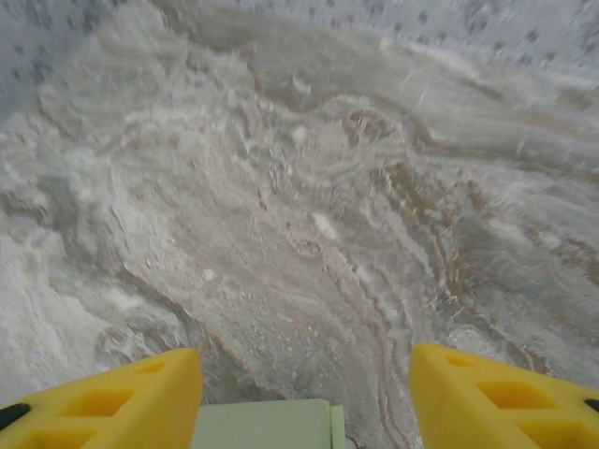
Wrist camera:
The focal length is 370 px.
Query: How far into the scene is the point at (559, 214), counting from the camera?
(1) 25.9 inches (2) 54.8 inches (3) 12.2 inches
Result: 3
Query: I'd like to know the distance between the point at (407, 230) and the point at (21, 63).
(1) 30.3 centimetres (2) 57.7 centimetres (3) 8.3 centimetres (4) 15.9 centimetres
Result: 2
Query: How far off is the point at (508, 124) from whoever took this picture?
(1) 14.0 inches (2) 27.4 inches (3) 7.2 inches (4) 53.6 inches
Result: 1
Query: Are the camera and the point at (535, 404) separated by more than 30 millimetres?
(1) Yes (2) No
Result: 1
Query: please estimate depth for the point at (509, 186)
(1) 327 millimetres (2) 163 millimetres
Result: 1
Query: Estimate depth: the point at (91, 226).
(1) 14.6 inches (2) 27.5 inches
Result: 1
